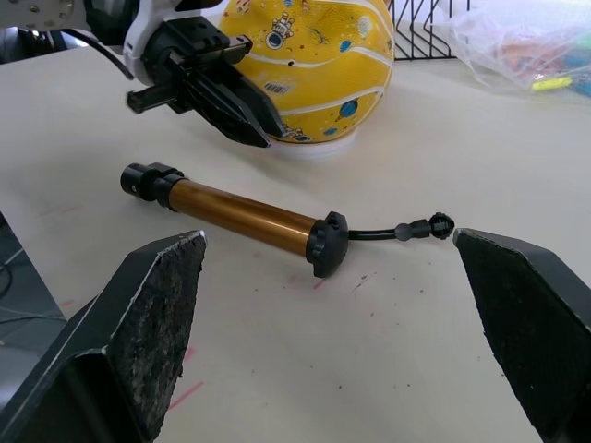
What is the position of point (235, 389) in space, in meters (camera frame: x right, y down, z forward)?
(-0.033, 0.092, 0.192)

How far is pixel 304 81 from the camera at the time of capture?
1.012ft

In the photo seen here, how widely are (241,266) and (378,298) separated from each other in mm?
98

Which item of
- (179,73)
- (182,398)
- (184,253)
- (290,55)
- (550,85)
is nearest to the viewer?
(184,253)

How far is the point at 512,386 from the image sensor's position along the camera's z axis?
0.078 meters

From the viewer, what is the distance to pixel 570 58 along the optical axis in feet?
1.537

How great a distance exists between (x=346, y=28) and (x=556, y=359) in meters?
0.301

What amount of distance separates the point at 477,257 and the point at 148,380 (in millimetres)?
82

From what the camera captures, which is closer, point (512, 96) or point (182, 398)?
point (182, 398)

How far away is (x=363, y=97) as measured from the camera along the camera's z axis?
0.316m

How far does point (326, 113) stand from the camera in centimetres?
31.5

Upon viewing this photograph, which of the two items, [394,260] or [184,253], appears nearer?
[184,253]

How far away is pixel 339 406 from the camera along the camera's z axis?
0.600 feet

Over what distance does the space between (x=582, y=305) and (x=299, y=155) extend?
1.044ft

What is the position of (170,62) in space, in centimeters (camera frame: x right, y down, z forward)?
(-8.5, -10.6, 24.2)

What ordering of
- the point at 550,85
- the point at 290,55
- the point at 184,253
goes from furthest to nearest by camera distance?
the point at 550,85 > the point at 290,55 > the point at 184,253

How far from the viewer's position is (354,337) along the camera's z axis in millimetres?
213

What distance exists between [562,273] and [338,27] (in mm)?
292

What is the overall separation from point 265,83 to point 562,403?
309mm

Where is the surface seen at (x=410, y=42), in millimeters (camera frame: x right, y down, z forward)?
(194, -298, 605)

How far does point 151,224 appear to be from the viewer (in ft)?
0.972

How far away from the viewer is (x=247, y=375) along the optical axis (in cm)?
19.8

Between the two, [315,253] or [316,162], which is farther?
[316,162]
